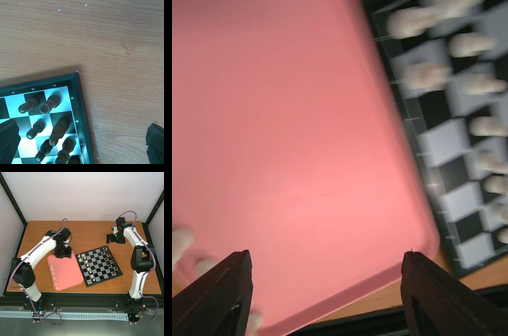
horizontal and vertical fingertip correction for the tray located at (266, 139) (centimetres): 5 to the left, then 0 up
